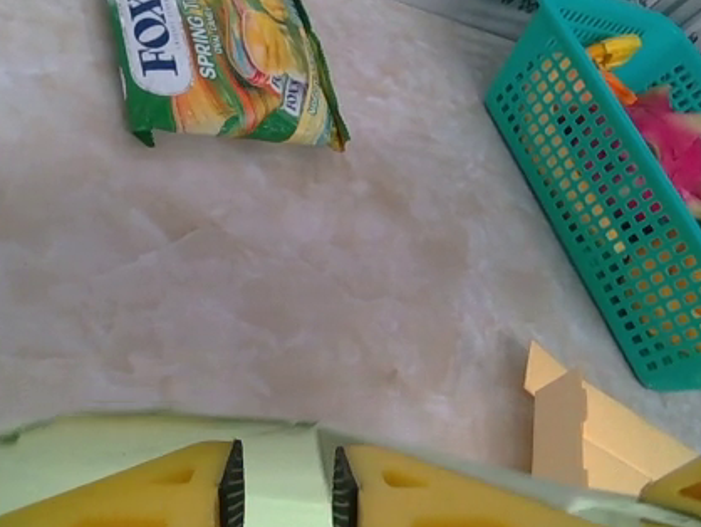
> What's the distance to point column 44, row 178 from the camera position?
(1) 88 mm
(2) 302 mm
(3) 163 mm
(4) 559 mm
(2) 302 mm
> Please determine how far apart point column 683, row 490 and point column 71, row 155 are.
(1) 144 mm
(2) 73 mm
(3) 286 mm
(3) 286 mm
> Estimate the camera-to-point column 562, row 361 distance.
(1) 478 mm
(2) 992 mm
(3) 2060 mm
(1) 478 mm
